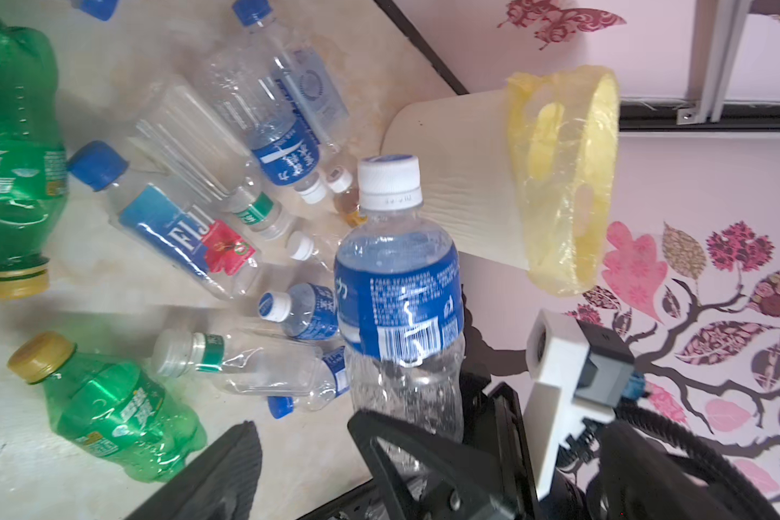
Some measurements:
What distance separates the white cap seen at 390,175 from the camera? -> From where the picture was taken, the white cap seen at 390,175 is about 0.16 m away.
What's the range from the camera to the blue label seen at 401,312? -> The range from the camera to the blue label seen at 401,312 is 0.17 m.
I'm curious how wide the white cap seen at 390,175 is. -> The width of the white cap seen at 390,175 is 0.03 m.
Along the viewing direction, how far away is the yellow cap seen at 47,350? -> The z-distance from the camera to the yellow cap seen at 47,350 is 0.26 m.
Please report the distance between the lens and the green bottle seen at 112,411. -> The green bottle seen at 112,411 has a depth from the camera of 0.28 m.
